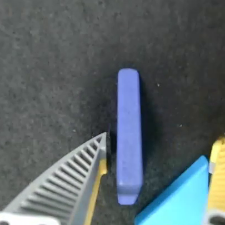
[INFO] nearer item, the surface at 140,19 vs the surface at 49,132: the surface at 140,19
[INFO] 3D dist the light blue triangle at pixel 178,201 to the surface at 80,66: 7.4cm
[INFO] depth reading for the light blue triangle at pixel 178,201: 11.5cm
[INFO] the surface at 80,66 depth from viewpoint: 10.5cm
